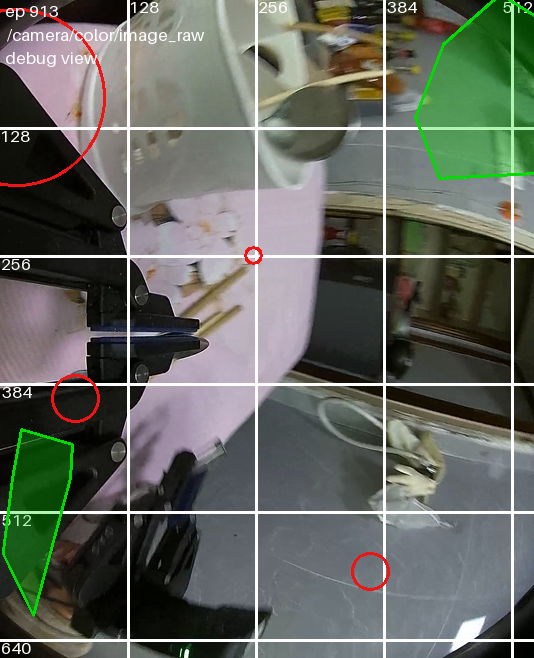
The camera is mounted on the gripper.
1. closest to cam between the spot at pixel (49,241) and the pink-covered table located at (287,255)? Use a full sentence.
Between the spot at pixel (49,241) and the pink-covered table located at (287,255), the lens is nearest to the spot at pixel (49,241).
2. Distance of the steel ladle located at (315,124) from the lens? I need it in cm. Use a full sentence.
Measured from the camera, the steel ladle located at (315,124) is 8.3 centimetres away.
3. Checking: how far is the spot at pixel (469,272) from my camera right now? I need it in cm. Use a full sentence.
In this image, the depth of the spot at pixel (469,272) is roughly 139.5 centimetres.
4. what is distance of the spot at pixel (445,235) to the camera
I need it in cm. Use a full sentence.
The camera sees the spot at pixel (445,235) at a depth of 141.2 centimetres.
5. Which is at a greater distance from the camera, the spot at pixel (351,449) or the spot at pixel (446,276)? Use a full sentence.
Measured from the camera, the farther of the spot at pixel (351,449) and the spot at pixel (446,276) is the spot at pixel (446,276).
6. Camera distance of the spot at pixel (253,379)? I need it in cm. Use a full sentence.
The image puts the spot at pixel (253,379) at a depth of 36.1 centimetres.
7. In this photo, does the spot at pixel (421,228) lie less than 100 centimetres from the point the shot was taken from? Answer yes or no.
no
